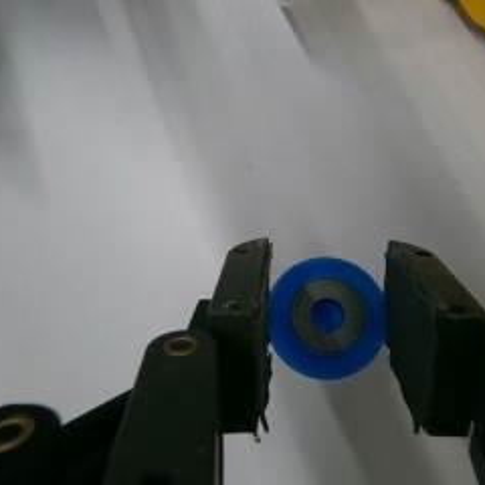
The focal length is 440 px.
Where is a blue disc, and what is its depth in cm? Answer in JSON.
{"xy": [328, 310], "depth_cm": 8.8}
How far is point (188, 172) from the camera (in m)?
0.167
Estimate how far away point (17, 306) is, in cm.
15.1
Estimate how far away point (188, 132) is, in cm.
17.4
